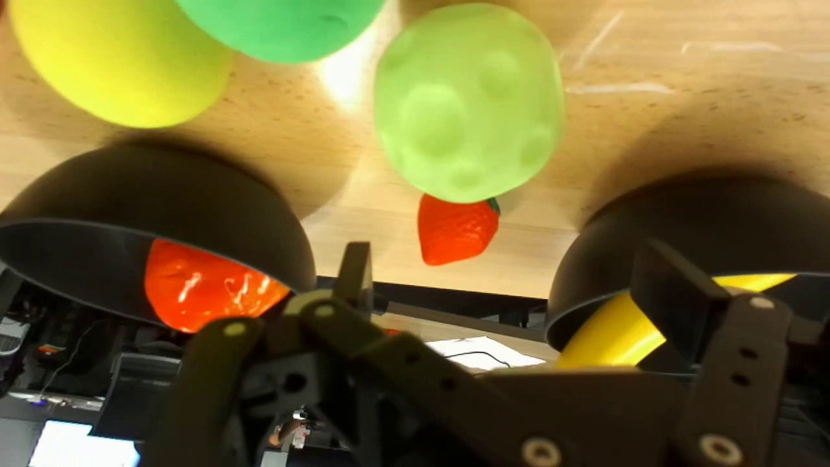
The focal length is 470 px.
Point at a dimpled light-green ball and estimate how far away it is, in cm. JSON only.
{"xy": [467, 104], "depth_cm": 13.2}
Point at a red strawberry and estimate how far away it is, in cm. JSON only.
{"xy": [458, 229], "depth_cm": 23.3}
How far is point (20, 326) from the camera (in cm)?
362.3
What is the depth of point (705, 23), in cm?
15.7
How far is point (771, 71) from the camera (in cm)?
17.1
